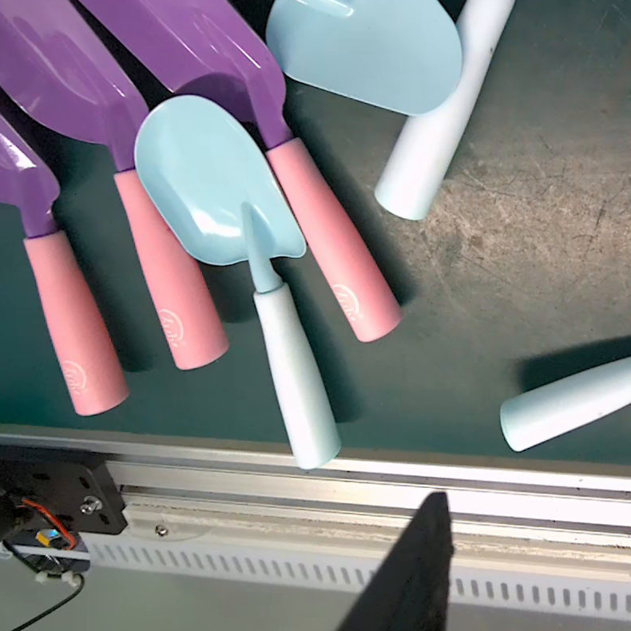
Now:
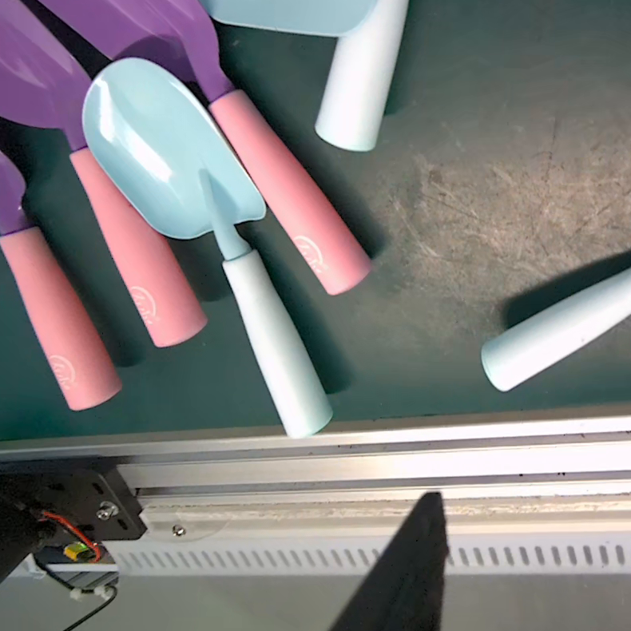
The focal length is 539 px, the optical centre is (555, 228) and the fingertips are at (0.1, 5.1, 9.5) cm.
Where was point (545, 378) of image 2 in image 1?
[556, 440]
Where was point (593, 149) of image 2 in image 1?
out of view
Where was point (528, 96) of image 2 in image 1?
[578, 183]
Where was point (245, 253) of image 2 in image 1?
[277, 287]
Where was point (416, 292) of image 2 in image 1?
[439, 342]
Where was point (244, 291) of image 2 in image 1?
[272, 322]
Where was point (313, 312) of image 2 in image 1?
[333, 346]
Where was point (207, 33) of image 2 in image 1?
[275, 85]
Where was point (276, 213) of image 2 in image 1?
[317, 258]
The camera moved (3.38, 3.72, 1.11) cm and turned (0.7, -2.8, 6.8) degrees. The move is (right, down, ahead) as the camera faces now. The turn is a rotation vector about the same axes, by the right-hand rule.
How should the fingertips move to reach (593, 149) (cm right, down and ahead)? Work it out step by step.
Same point in image 1: out of view, so can't triangulate
Depth by eye ~ 25.1 cm
Right of the camera ~ 1.8 cm
Down from the camera ~ -3.4 cm
From the fingertips = (right, down, depth) - fingertips = (1.8, -3.4, 25.1) - (0.1, 5.1, 9.5) = (1.7, -8.5, 15.6) cm
Between the fingers? no
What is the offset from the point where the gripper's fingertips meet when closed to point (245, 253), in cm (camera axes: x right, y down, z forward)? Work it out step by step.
Same point in image 1: (277, 287)
Lens distortion: small
Without the rotation = (277, 287) rotated by (-0.7, 2.8, -6.8) degrees = (318, 323)
Parallax in x = 318 - 245 = 73 px
Pixels from centre = 318 - 555 = -237 px
Depth = (focal length * move right - pixels from centre * move ahead) / parallax = (539 * 3.38 - (-237) * 1.11) / 73 = (1821.82 - (-263.07)) / 73 = 2084.89 / 73 = 28.6 cm
Right of the camera = (x - centre x) * depth / focal length = (245 - 555) * 28.6 / 539 = -16.4 cm
Down from the camera = (y - centre y) * depth / focal length = (253 - 228) * 28.6 / 539 = 1.3 cm
From the fingertips = (right, down, depth) - fingertips = (-16.4, 1.3, 28.6) - (0.1, 5.1, 9.5) = (-16.5, -3.8, 19.1) cm
Between the fingers? no
